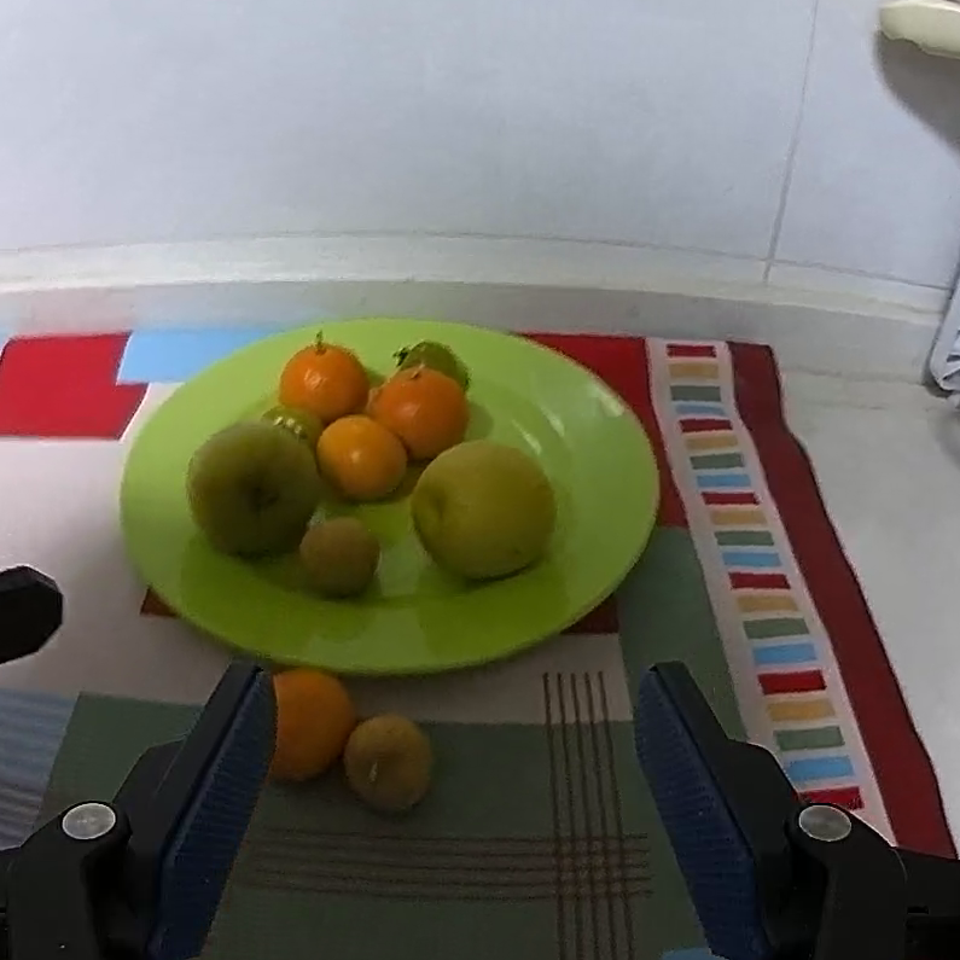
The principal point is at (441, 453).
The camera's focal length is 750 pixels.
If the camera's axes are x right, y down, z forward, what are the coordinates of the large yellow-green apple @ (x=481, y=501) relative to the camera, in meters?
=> (0.009, 0.009, 0.248)
